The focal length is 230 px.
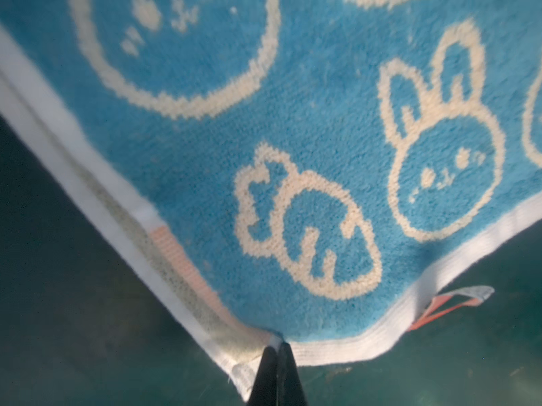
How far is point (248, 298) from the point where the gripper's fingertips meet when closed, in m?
0.021

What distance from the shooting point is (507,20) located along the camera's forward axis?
0.256 feet

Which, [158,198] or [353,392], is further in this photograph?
[353,392]

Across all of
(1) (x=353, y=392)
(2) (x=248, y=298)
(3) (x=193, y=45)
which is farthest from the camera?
(1) (x=353, y=392)

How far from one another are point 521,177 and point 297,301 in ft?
0.362

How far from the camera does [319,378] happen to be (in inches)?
4.63

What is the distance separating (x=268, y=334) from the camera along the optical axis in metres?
0.098

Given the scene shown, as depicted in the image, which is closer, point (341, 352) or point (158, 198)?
point (158, 198)

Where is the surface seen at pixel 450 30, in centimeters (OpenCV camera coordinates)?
(6.0, -5.4, 7.6)

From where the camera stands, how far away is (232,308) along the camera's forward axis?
0.093 meters

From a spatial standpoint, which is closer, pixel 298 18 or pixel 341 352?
pixel 298 18

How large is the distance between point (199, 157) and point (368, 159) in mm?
60

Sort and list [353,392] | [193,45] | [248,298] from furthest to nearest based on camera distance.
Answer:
1. [353,392]
2. [248,298]
3. [193,45]

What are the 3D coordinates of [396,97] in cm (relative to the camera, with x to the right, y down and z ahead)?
(4.4, -3.4, 8.0)

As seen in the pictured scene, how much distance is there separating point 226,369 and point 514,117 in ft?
0.511

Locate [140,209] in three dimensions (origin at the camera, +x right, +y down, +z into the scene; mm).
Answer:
(-44, 2, 78)

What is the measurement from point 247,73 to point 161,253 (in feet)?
0.210

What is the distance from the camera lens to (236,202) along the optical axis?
81 mm

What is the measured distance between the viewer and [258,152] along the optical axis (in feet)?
0.255

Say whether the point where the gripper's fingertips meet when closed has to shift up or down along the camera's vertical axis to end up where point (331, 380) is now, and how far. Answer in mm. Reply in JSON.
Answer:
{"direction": "down", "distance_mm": 37}

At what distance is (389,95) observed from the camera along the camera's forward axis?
79mm

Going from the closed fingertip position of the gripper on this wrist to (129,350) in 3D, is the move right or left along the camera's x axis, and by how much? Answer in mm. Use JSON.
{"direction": "left", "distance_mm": 60}

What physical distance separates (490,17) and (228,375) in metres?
0.168

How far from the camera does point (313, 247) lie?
0.091 metres

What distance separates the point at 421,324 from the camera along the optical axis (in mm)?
118

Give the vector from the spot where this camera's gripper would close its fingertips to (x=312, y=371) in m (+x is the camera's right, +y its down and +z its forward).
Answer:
(0.019, 0.028, 0.023)

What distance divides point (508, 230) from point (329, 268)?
0.304 ft
